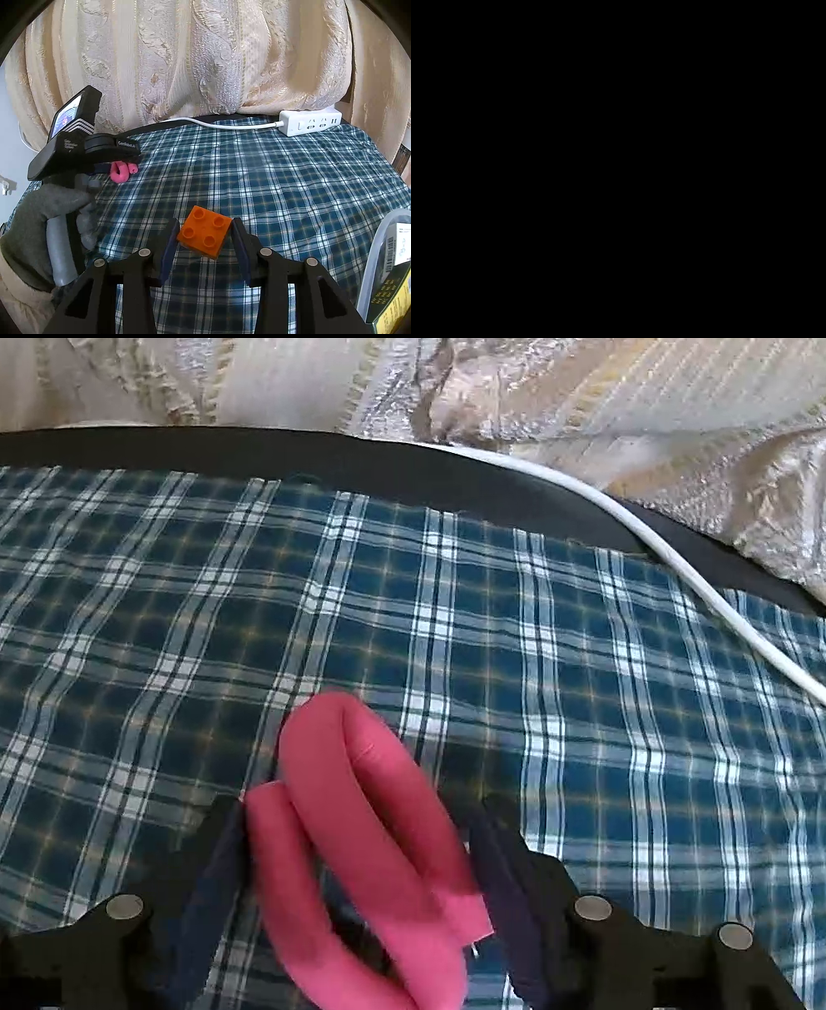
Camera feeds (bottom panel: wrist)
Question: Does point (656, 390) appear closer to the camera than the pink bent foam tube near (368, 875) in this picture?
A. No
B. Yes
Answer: A

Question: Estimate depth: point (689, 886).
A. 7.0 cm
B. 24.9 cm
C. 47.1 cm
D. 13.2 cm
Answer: D

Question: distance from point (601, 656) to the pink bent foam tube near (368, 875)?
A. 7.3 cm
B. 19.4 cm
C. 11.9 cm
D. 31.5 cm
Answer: C

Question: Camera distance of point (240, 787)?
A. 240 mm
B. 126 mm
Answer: B

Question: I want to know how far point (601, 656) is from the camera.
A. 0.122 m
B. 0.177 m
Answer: B

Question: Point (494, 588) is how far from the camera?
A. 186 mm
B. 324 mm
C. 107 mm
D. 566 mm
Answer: A

